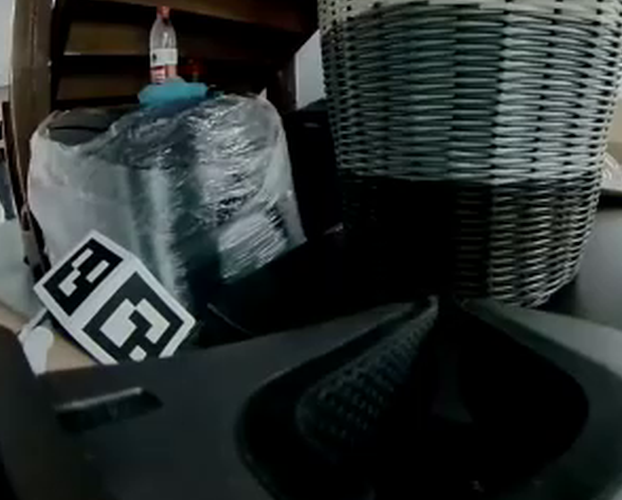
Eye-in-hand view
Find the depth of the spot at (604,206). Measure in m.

roughly 0.423 m

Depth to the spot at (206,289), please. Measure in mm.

roughly 749 mm

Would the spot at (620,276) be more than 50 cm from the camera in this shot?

nope

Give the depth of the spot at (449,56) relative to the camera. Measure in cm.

roughly 19.4 cm

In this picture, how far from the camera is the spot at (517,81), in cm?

roughly 17.9 cm

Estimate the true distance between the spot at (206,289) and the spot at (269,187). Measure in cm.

roughly 27.2 cm

